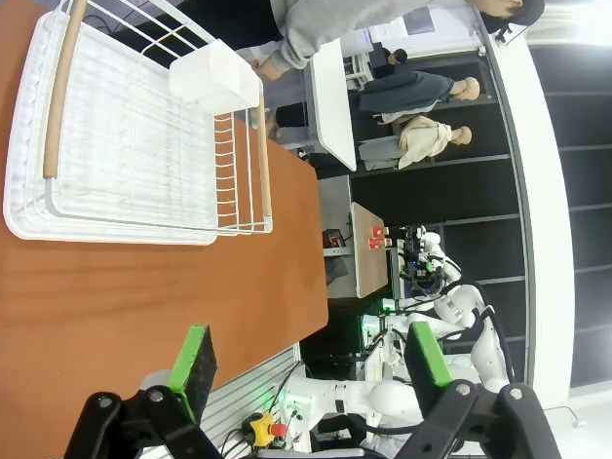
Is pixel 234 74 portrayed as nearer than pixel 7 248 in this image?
No

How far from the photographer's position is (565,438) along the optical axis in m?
2.712

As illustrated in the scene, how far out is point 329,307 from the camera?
2.238 metres

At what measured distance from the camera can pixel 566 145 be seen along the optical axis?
12.385 feet

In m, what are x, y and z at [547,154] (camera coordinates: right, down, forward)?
(3.221, -1.014, 3.884)

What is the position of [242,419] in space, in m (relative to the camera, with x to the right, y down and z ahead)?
(-0.168, 0.499, 0.828)

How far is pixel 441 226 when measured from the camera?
4.561 meters

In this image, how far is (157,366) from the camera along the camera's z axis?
1.602ft

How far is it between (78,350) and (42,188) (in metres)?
0.204

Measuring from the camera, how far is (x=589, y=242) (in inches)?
141.23

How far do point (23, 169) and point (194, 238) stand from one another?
0.338m

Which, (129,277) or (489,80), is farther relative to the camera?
(489,80)

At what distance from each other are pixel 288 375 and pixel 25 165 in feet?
3.279

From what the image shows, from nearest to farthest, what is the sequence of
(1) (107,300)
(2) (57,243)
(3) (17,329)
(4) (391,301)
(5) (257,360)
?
(3) (17,329), (2) (57,243), (1) (107,300), (5) (257,360), (4) (391,301)

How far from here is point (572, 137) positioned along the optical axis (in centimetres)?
374.1

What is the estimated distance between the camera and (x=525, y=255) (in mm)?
4099

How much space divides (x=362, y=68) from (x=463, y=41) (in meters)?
1.992

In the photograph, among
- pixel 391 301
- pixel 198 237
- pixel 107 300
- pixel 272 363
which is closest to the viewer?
pixel 107 300

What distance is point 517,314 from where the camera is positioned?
4087 mm

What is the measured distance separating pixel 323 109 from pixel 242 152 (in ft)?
2.179

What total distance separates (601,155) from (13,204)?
18.217 feet

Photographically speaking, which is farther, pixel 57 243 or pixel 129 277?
pixel 129 277

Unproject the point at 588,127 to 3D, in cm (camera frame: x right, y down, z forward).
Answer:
(391.6, -143.9, 363.9)
